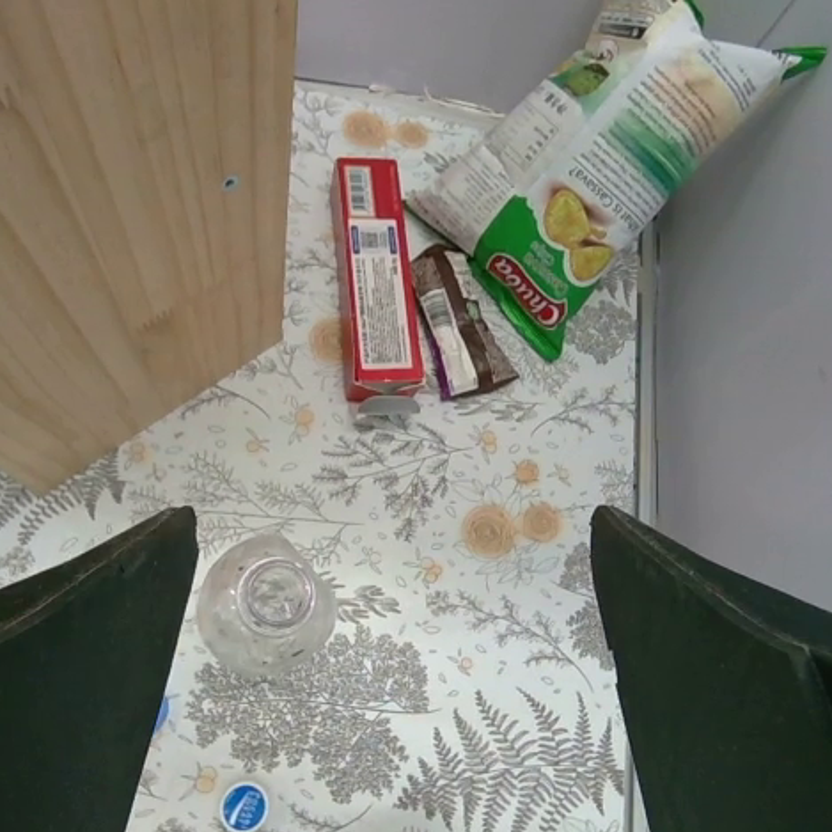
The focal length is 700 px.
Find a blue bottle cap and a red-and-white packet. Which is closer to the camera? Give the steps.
Blue bottle cap: at (245, 799), depth ≈ 41.2 cm
Red-and-white packet: at (384, 362), depth ≈ 48.8 cm
Depths: 41.2 < 48.8
Answer: blue bottle cap
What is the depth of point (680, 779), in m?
0.102
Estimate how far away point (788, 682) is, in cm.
7.3
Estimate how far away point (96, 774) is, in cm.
10.0
